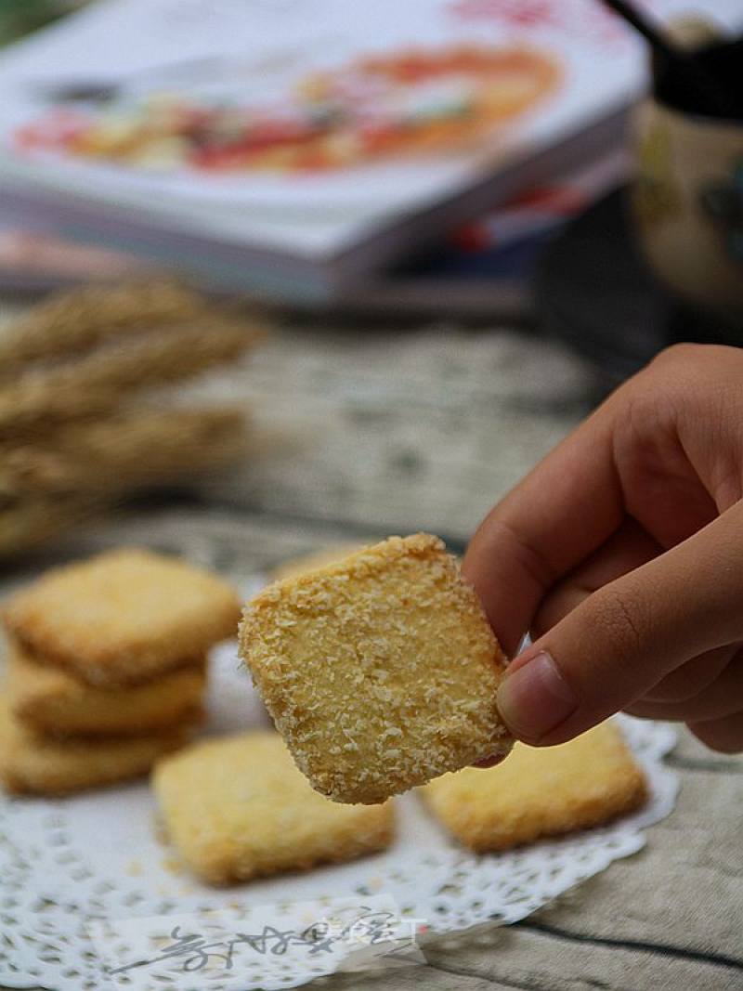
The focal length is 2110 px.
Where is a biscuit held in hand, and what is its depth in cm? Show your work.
Pixel: (379, 670)
Endpoints: (283, 580), (472, 761)
Size in pixels = √((472 − 283)² + (761 − 580)²) = 262 px
Real size ≈ 4.5 cm
Distance = focal length × real size / size in pixels = 2110 × 4.5 / 262 = 36.2 cm
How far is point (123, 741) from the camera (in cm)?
46.7
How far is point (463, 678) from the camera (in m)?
0.368
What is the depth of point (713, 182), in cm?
53.5
